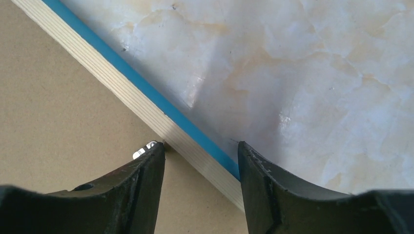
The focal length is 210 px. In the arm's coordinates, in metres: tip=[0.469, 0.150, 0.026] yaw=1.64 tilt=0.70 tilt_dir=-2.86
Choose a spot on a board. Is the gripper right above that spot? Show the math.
Board: pixel (63, 107)
Spot straight below the gripper: (201, 147)
Error right in the picture ≈ -0.109 m
Error up in the picture ≈ 0.026 m
Picture right, in the arm's axes = (cos(yaw), sin(yaw)) = (cos(1.64), sin(1.64)) = (-0.069, 0.998)
Picture up, in the arm's axes = (-sin(yaw), cos(yaw)) = (-0.998, -0.069)
Move = error right · picture right + error up · picture up = -0.109 · (-0.069, 0.998) + 0.026 · (-0.998, -0.069) = (-0.018, -0.111) m
Target = tip + move = (0.469, 0.150) + (-0.018, -0.111) = (0.451, 0.039) m
Length of the move = √((-0.018)² + (-0.111)²) = 0.112 m
Lined up (within 0.02 m)? 0.112 ≥ 0.02, so no
